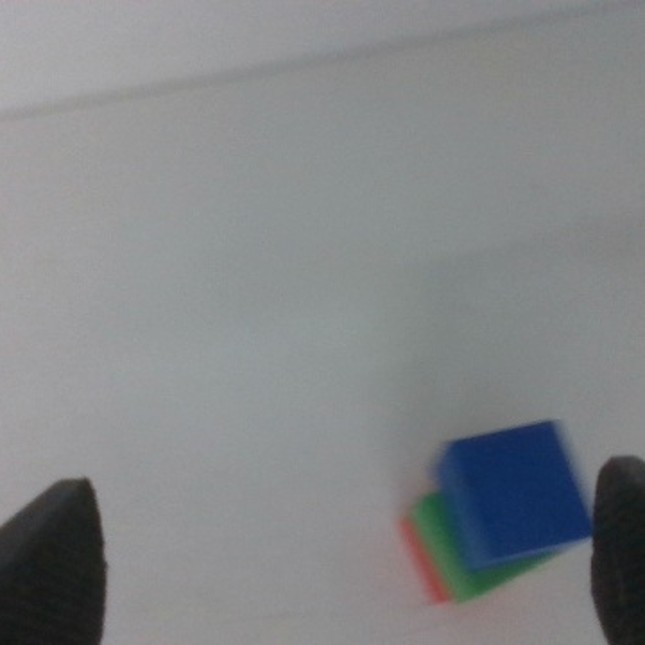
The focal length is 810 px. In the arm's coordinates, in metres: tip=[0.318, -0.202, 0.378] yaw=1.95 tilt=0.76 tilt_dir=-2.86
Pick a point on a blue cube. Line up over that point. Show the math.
Blue cube: pixel (516, 488)
Spot straight below the gripper: (292, 629)
Gap right in the image ≈ 0.088 m
Gap up in the image ≈ 0.047 m
Image right, in the arm's axes = (cos(yaw), sin(yaw)) = (cos(1.95), sin(1.95)) = (-0.370, 0.929)
Image up, in the arm's axes = (-sin(yaw), cos(yaw)) = (-0.929, -0.370)
Move = gap right × image right + gap up × image up = 0.088 × (-0.370, 0.929) + 0.047 × (-0.929, -0.370) = (-0.076, 0.064) m
New position = tip + move = (0.318, -0.202) + (-0.076, 0.064) = (0.242, -0.138) m
Distance to move = √((-0.076)² + 0.064²) = 0.099 m
Already lined up (within 0.02 m)? 0.099 ≥ 0.02, so no
